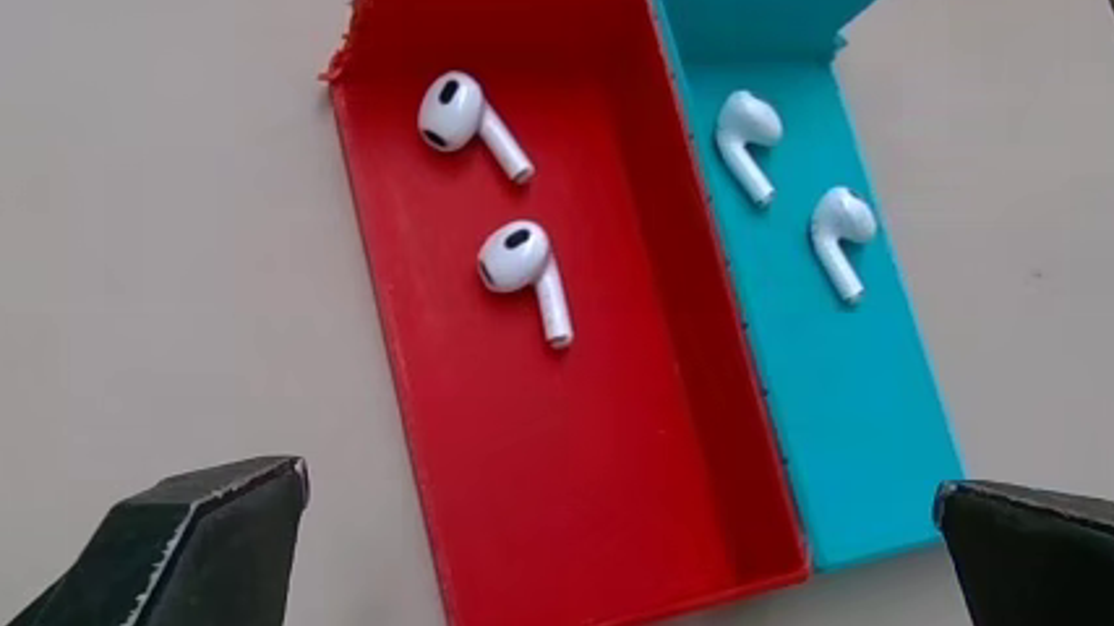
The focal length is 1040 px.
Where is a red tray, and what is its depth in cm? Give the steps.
Location: (601, 478)
Endpoints: (383, 335), (719, 259)
Size in pixels = √((719 − 383)² + (335 − 259)²) = 344 px
Physical size ≈ 7.8 cm
Distance = focal length × physical size / size in pixels = 1040 × 7.8 / 344 = 23.6 cm
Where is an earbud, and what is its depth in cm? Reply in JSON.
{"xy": [455, 110], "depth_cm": 23.7}
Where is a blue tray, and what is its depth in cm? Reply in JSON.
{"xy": [857, 405], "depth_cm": 26.5}
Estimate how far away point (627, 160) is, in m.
0.258
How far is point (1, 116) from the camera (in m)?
0.219
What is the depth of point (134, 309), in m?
0.217
